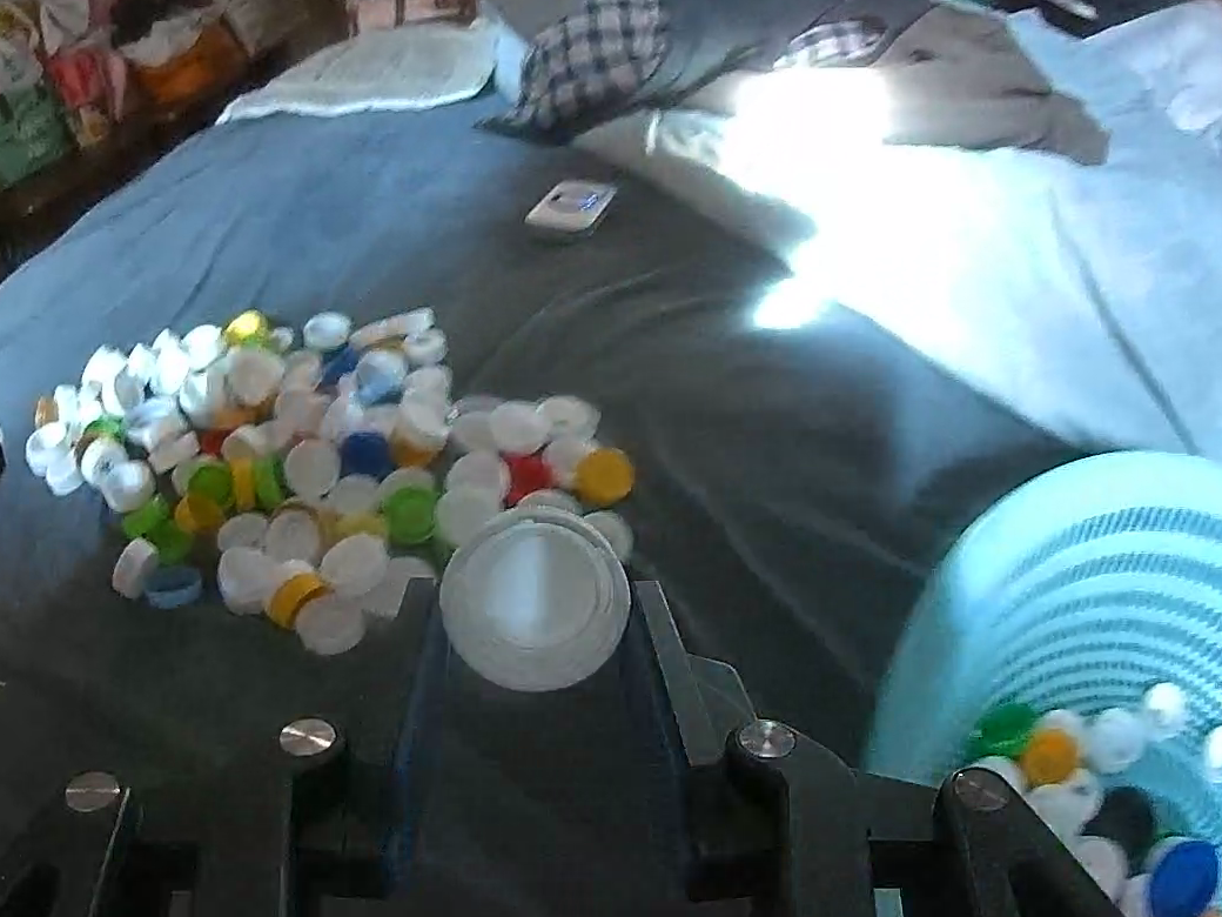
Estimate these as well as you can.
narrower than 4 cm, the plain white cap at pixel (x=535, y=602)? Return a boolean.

true

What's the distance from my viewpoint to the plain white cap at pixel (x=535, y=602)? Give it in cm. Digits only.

11.3

